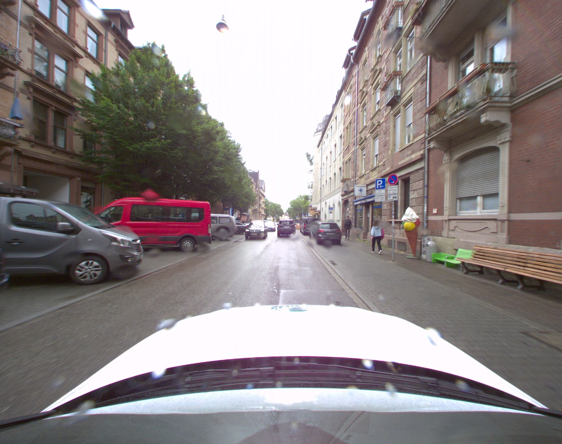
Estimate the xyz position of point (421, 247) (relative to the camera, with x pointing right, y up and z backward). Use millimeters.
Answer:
(5583, -1004, -8764)

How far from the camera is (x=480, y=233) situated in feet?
21.2

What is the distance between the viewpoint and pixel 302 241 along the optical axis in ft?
54.8

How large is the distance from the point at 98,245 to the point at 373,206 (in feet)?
47.5

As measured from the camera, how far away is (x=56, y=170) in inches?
553

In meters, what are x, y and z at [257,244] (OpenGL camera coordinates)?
(-1.55, -1.47, -15.26)

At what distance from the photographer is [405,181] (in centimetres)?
1092

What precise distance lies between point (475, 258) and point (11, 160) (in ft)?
67.0

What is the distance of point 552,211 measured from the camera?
466cm

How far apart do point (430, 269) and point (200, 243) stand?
31.3 feet

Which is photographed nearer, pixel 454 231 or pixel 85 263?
pixel 85 263

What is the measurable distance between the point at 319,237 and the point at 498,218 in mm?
9083

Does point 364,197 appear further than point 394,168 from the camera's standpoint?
Yes

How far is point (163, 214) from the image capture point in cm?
1036

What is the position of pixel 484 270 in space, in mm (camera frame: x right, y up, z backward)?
(5778, -1369, -6224)

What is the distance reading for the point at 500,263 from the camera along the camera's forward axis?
5455 millimetres

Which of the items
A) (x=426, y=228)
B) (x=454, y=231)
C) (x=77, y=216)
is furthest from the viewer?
(x=426, y=228)

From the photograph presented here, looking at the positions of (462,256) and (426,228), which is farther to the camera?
(426,228)

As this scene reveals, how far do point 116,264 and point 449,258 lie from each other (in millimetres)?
9703

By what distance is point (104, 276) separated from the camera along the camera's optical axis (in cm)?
558

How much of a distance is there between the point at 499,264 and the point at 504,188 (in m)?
2.03

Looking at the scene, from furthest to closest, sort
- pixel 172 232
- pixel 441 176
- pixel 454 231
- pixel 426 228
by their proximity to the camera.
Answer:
pixel 172 232 > pixel 426 228 > pixel 441 176 > pixel 454 231

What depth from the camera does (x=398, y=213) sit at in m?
11.1
